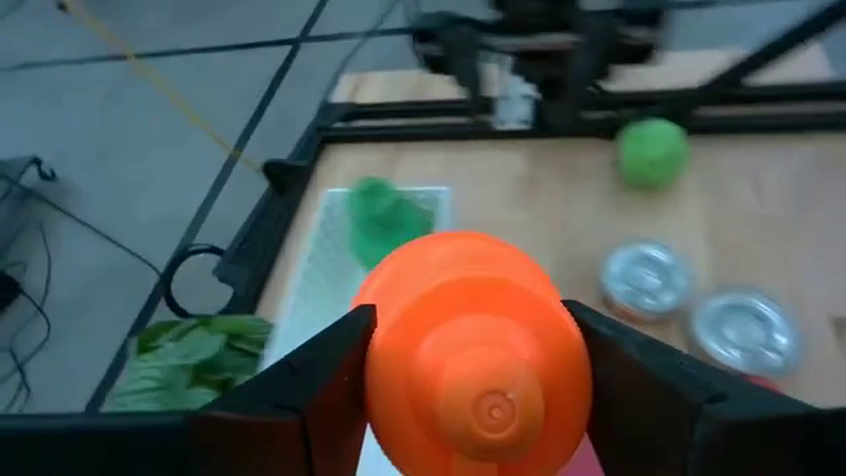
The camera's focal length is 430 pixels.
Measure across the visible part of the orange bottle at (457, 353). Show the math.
Physical size ≈ 4.5 cm
Edge pixels: (366, 353), (587, 353)
Size in the image = 587 − 366 = 221 px
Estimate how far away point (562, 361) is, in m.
0.082
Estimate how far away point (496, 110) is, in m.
0.625
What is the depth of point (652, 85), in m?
0.600
